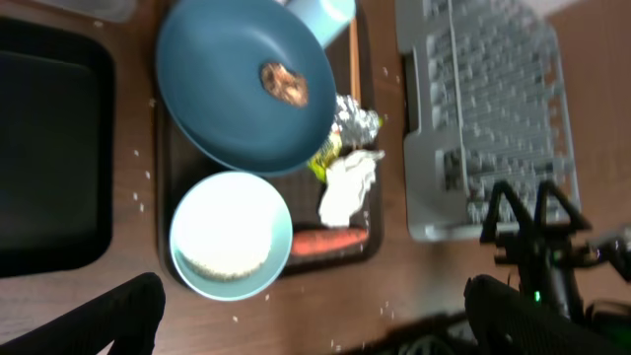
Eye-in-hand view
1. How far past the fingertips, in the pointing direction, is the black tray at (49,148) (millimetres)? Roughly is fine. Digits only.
177
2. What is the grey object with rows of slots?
It looks like a plastic crate or basket.
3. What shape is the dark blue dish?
The dark blue dish is round.
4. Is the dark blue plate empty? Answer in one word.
No
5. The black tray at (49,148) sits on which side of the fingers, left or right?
left
